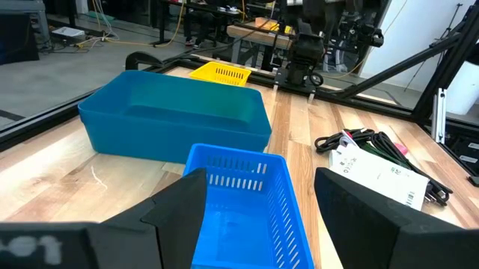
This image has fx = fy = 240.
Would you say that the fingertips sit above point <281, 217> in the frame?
yes
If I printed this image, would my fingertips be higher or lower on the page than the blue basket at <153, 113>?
lower
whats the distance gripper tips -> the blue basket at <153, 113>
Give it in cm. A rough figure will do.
about 40 cm
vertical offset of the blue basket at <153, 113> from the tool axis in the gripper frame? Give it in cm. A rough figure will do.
6 cm down
